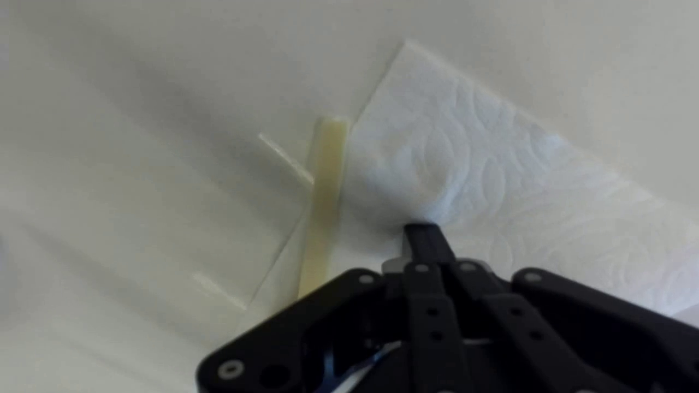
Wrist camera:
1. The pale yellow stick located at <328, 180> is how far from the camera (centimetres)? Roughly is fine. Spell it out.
Sixteen centimetres
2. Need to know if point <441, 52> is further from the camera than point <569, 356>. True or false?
True
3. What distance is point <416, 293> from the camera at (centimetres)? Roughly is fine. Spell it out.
Eleven centimetres
